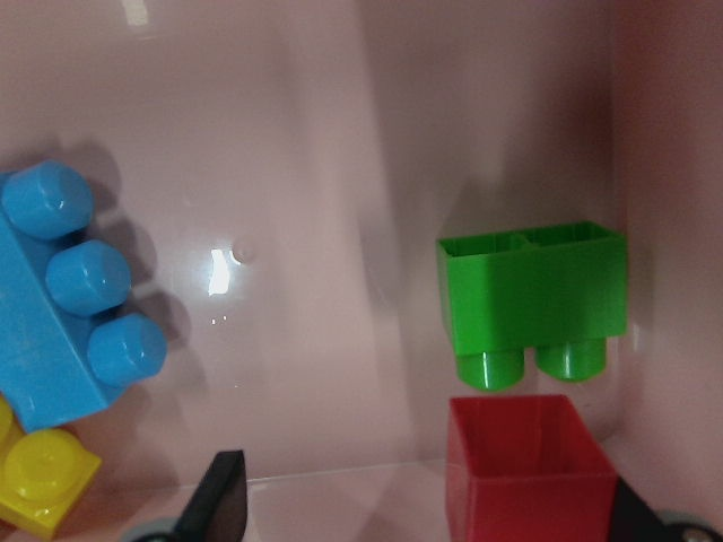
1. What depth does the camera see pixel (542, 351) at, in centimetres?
Roughly 20.3 cm.
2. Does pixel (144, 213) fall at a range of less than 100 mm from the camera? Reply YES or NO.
NO
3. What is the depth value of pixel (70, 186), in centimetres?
19.2 cm from the camera.
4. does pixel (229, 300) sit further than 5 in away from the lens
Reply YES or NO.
YES
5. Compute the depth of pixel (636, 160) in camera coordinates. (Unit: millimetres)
It's roughly 193 mm from the lens.
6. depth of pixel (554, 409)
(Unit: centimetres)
The depth is 14.7 cm.
